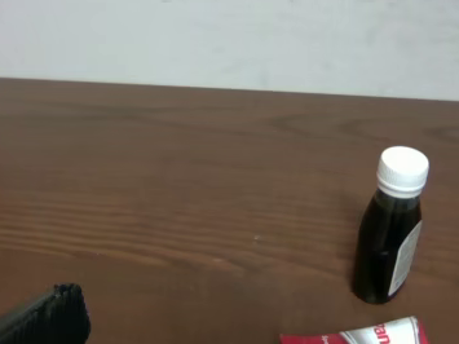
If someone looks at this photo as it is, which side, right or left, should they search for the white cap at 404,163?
right
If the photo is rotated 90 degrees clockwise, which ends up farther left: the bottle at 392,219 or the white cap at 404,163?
the bottle
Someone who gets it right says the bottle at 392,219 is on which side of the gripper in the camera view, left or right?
right
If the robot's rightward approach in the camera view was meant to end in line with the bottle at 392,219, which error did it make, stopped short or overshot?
stopped short
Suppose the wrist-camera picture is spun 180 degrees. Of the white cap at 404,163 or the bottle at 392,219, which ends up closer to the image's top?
the bottle
